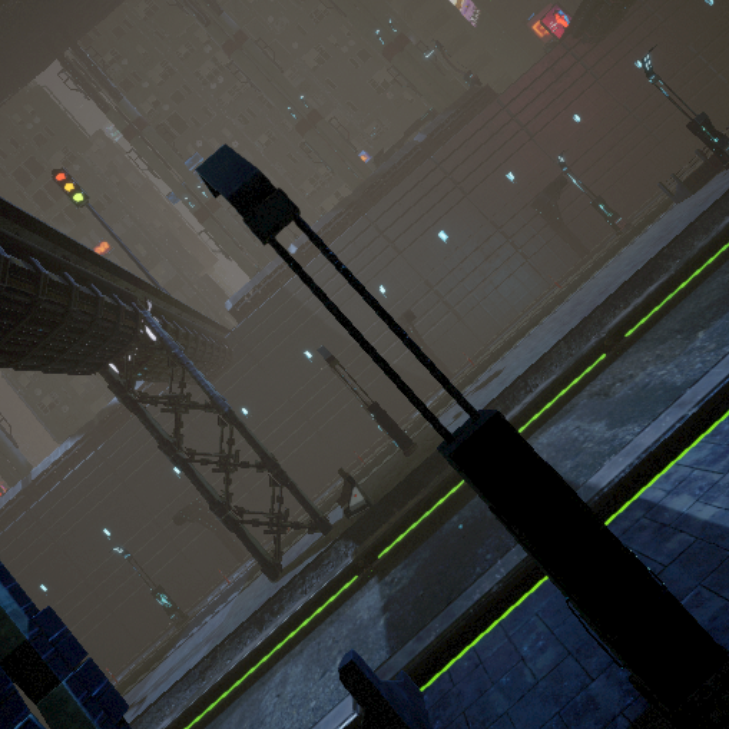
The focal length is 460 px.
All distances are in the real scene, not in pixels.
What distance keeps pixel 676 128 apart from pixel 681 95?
2279 mm

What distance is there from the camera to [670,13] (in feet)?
109

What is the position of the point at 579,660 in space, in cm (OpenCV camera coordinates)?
(199, 278, 440)

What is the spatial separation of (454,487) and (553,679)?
962 centimetres

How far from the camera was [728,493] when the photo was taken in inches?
193

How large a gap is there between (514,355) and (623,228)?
42.5ft

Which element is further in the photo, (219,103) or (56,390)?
(219,103)

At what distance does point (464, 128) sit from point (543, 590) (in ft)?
107

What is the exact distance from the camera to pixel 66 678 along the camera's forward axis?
4.08 metres

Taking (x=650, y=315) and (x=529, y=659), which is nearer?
(x=529, y=659)

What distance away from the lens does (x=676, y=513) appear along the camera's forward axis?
16.9ft

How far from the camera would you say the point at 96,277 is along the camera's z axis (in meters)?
14.3

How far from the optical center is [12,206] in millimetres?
10551

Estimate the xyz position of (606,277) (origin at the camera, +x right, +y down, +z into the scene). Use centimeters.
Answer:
(986, -356, 1963)

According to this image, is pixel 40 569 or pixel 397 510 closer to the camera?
pixel 397 510

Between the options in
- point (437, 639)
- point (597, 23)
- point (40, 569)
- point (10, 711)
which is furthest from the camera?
point (597, 23)

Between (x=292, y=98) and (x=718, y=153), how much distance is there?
28.9m

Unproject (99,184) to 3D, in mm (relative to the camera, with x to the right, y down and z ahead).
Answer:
(-25404, -17188, 42312)

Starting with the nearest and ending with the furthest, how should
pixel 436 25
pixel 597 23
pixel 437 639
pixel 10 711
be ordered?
pixel 10 711 → pixel 437 639 → pixel 597 23 → pixel 436 25

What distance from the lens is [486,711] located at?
466cm

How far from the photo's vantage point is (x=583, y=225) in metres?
32.0

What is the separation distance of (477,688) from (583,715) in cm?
138

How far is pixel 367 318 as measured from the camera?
31.0 meters
